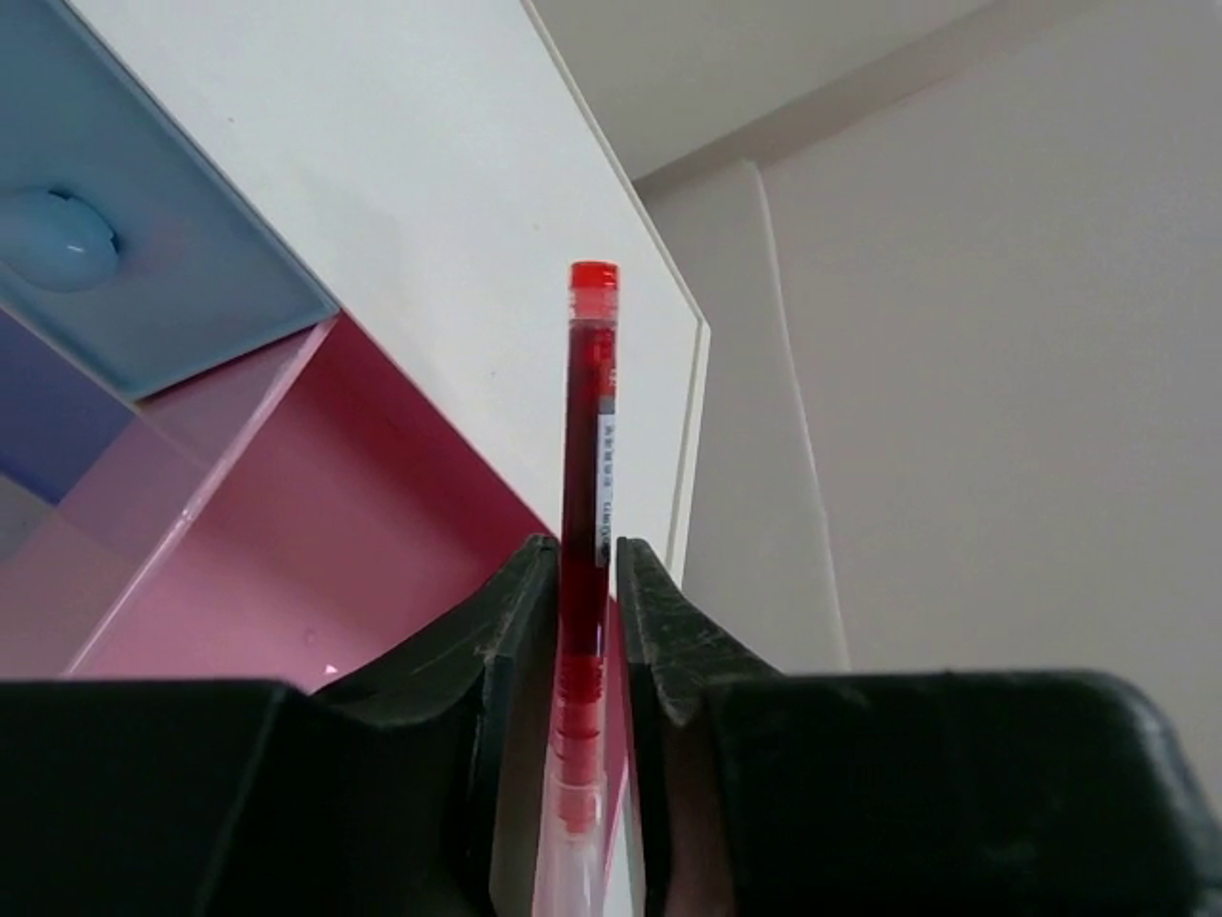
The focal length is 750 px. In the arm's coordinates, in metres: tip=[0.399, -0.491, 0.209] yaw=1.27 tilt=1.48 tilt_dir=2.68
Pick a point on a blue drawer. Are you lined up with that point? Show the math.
Blue drawer: pixel (205, 287)
Where the gripper would land if lowered straight down: (243, 626)
Gap right in the picture ≈ -0.058 m
Gap up in the picture ≈ 0.050 m
Picture right, in the arm's axes = (cos(yaw), sin(yaw)) = (cos(1.27), sin(1.27)) = (0.296, 0.955)
Picture up, in the arm's axes = (-sin(yaw), cos(yaw)) = (-0.955, 0.296)
Move = gap right · picture right + gap up · picture up = -0.058 · (0.296, 0.955) + 0.050 · (-0.955, 0.296) = (-0.065, -0.041) m
New position = tip + move = (0.399, -0.491) + (-0.065, -0.041) = (0.334, -0.532) m
Length of the move = √((-0.065)² + (-0.041)²) = 0.077 m
Lined up (within 0.02 m)? 0.077 ≥ 0.02, so no
